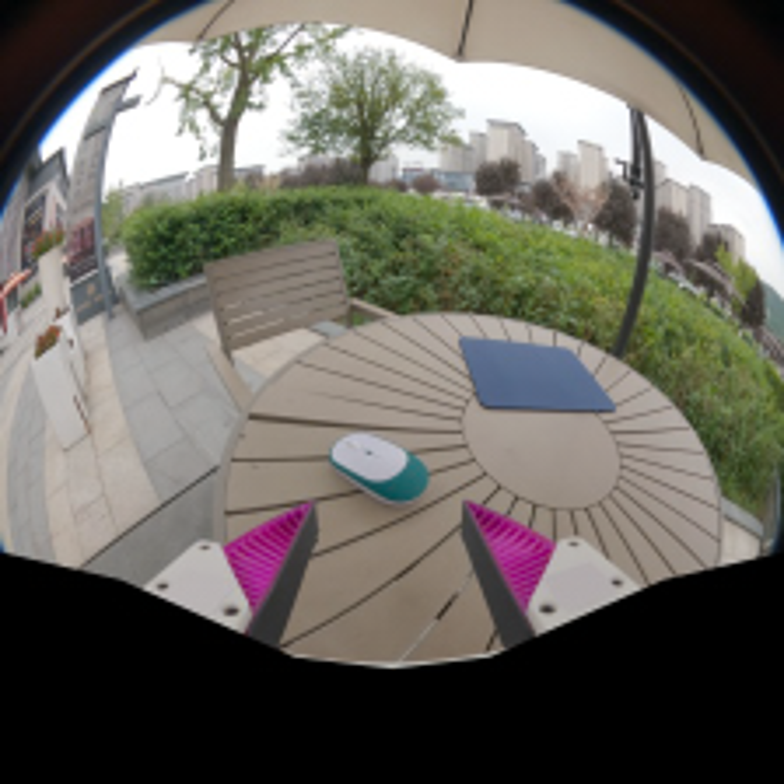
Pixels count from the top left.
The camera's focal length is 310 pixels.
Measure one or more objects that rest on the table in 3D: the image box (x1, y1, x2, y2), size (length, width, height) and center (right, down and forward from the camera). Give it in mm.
1. white and teal mouse: [329, 434, 430, 504], [92, 51, 32], [-14, 76, 287] mm

